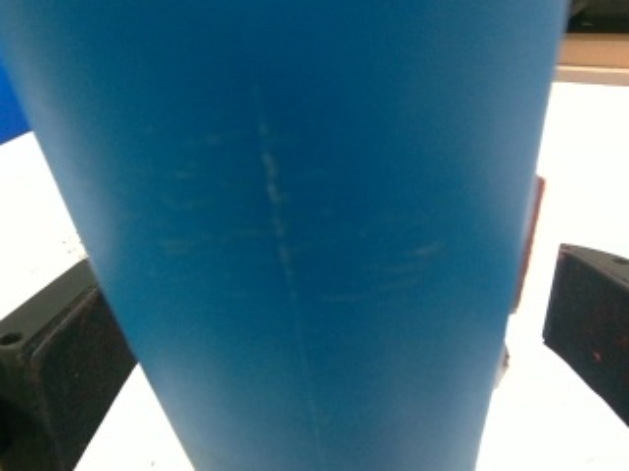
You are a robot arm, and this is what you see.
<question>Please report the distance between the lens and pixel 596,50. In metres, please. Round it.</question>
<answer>2.03 metres</answer>
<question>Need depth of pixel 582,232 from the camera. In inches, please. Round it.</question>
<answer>8 inches</answer>
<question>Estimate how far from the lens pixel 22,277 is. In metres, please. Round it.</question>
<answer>0.22 metres</answer>
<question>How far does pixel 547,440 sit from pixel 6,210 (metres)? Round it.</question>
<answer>0.32 metres</answer>
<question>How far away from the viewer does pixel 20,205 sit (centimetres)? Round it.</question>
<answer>28 centimetres</answer>
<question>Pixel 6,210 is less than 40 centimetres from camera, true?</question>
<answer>yes</answer>
